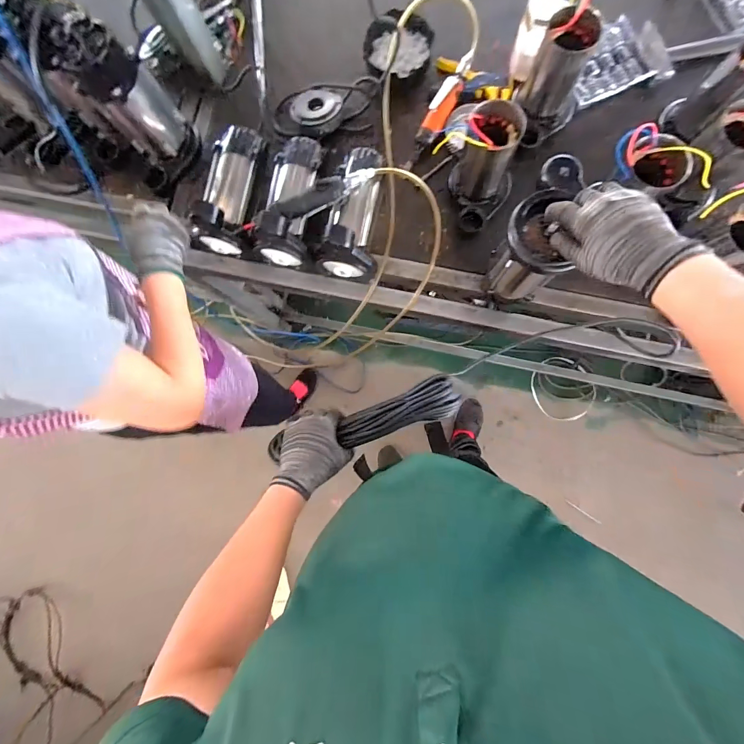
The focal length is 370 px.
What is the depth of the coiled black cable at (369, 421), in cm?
62.7
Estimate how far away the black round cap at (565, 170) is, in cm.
52.9
